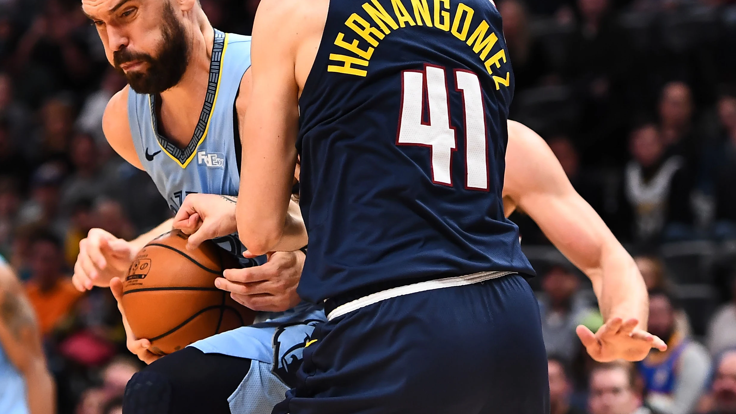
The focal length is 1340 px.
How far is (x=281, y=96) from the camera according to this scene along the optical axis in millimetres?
3355

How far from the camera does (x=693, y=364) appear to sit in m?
8.81

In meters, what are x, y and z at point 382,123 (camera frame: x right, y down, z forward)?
(0.04, -0.20, 3.27)

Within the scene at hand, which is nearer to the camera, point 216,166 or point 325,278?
point 325,278

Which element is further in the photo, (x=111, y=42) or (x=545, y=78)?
(x=545, y=78)

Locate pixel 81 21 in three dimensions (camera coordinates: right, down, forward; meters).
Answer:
(-3.29, -2.12, 15.21)

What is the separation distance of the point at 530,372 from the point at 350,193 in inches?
24.6

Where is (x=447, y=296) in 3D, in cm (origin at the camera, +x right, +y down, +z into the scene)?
(19, 22, 324)

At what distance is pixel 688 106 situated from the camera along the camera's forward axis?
1116 cm

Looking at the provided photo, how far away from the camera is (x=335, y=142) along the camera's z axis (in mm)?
3297

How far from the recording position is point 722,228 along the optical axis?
1038cm

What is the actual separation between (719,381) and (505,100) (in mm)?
4960

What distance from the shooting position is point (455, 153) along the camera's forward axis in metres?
3.30

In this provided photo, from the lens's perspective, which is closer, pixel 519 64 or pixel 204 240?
pixel 204 240

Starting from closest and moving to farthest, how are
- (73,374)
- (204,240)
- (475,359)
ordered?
(475,359) → (204,240) → (73,374)

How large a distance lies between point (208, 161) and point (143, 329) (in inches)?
21.9

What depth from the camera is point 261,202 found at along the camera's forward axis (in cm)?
340

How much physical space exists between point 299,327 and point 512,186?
794mm

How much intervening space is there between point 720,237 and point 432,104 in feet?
24.7

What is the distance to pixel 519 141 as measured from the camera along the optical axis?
13.4 feet

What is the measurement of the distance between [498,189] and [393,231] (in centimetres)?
35

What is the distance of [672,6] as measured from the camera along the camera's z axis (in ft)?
40.7

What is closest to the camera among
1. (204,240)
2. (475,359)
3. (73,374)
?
(475,359)
